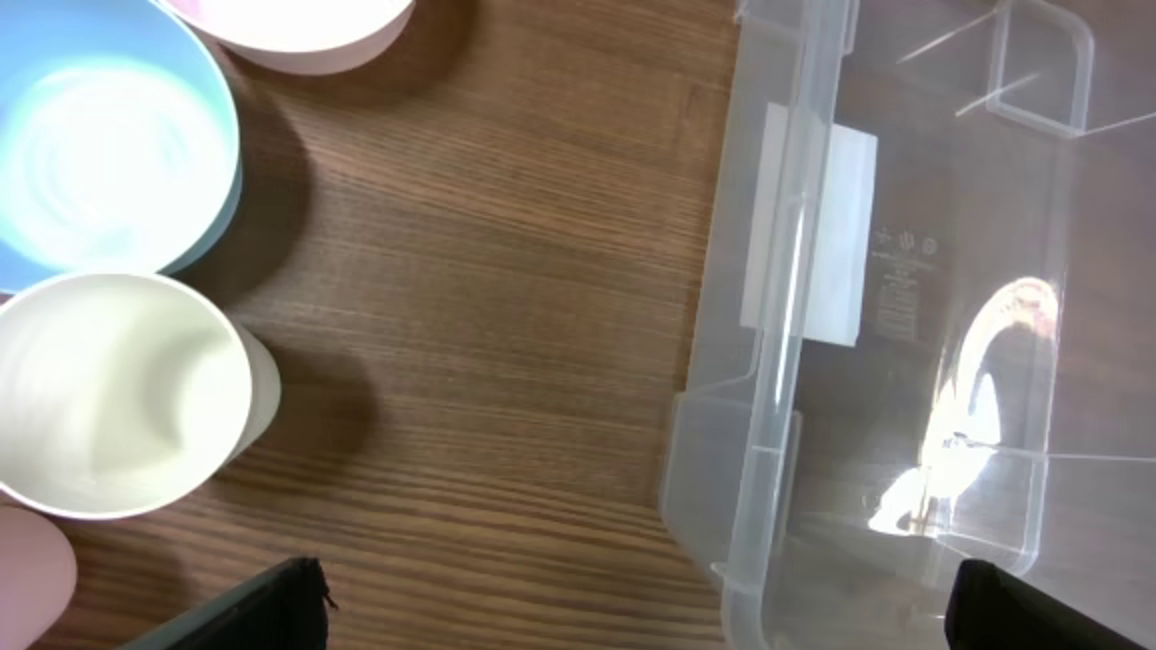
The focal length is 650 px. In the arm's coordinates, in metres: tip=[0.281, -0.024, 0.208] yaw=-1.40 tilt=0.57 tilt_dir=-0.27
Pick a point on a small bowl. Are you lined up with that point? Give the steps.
Small bowl: at (117, 109)
Where the gripper would land: (514, 456)
Gap right in the picture ≈ -0.168 m
Gap up in the picture ≈ 0.148 m
Picture right, in the arm's axes = (cos(yaw), sin(yaw)) = (cos(-1.40), sin(-1.40)) = (0.170, -0.985)
Picture up, in the arm's axes = (-sin(yaw), cos(yaw)) = (0.985, 0.170)
Move = gap right * picture right + gap up * picture up = -0.168 * (0.170, -0.985) + 0.148 * (0.985, 0.170) = (0.117, 0.191) m
Target = tip + move = (0.281, -0.024) + (0.117, 0.191) = (0.398, 0.167) m
Length of the move = sqrt(0.117^2 + 0.191^2) = 0.224 m
Lined up (within 0.02 m)? 0.224 >= 0.02, so no
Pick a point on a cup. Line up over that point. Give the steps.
Cup: at (141, 381)
Where the gripper would land: (514, 456)
Gap right in the picture ≈ -0.153 m
Gap up in the picture ≈ 0.033 m
Picture right, in the arm's axes = (cos(yaw), sin(yaw)) = (cos(-1.40), sin(-1.40)) = (0.170, -0.985)
Picture up, in the arm's axes = (-sin(yaw), cos(yaw)) = (0.985, 0.170)
Move = gap right * picture right + gap up * picture up = -0.153 * (0.170, -0.985) + 0.033 * (0.985, 0.170) = (0.006, 0.156) m
Target = tip + move = (0.281, -0.024) + (0.006, 0.156) = (0.287, 0.132) m
Length of the move = sqrt(0.006^2 + 0.156^2) = 0.156 m
Lined up before moving (within 0.02 m)? 0.156 >= 0.02, so no
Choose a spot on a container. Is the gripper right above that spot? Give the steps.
Container: at (985, 391)
Where the gripper would land: (514, 456)
Gap right in the picture ≈ 0.274 m
Gap up in the picture ≈ 0.035 m
Picture right, in the arm's axes = (cos(yaw), sin(yaw)) = (cos(-1.40), sin(-1.40)) = (0.170, -0.985)
Picture up, in the arm's axes = (-sin(yaw), cos(yaw)) = (0.985, 0.170)
Move = gap right * picture right + gap up * picture up = 0.274 * (0.170, -0.985) + 0.035 * (0.985, 0.170) = (0.081, -0.264) m
Target = tip + move = (0.281, -0.024) + (0.081, -0.264) = (0.362, -0.288) m
Length of the move = sqrt(0.081^2 + (-0.264)^2) = 0.276 m
Lined up (within 0.02 m)? 0.276 >= 0.02, so no
